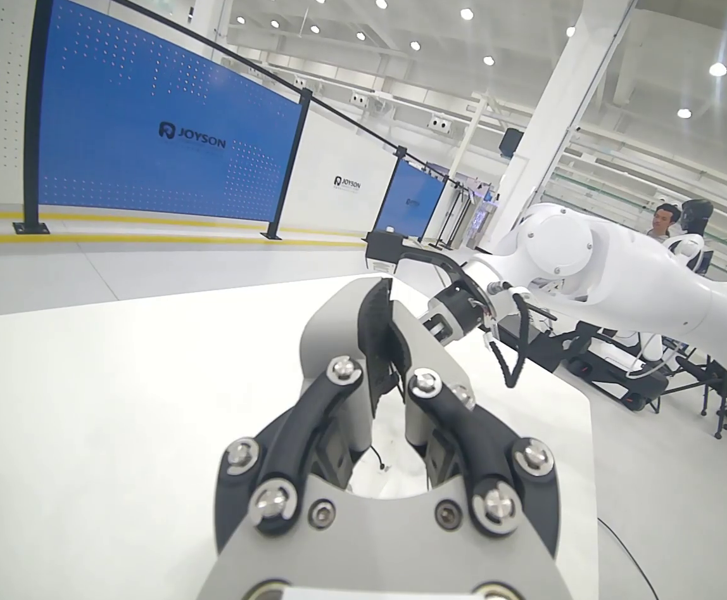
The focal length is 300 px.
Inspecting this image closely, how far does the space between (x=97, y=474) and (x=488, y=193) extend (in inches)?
201.08

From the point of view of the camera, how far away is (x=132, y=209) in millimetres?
1696

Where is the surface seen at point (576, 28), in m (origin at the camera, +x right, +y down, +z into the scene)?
(2.859, -3.702, 3.620)

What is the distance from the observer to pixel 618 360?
1.965 meters

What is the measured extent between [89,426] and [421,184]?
13.035 feet

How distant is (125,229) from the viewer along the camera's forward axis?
1.764 metres

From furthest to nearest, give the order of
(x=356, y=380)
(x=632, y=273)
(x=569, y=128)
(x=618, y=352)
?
(x=569, y=128)
(x=618, y=352)
(x=632, y=273)
(x=356, y=380)

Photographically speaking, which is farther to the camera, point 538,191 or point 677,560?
point 538,191

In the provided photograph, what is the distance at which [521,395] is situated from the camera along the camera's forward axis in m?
0.525

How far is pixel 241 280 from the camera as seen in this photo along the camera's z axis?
1.805 meters

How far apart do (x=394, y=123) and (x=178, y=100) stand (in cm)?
473.8

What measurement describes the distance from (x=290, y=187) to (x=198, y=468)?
250.8 cm

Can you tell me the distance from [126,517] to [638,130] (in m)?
6.434

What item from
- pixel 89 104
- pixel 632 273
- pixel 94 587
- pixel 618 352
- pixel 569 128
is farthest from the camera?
pixel 569 128

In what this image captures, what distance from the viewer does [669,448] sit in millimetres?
1631

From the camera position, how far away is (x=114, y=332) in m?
0.339

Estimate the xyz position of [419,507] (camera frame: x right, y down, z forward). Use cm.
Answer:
(1.1, 4.1, 5.9)

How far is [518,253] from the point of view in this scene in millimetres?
298

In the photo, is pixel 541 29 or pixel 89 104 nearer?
pixel 89 104

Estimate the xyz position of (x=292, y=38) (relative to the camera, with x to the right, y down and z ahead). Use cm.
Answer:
(-125.5, -452.7, 514.3)

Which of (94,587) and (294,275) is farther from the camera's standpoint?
(294,275)

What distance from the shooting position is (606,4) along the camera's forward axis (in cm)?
334.9

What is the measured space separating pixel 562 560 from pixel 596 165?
19.067 feet
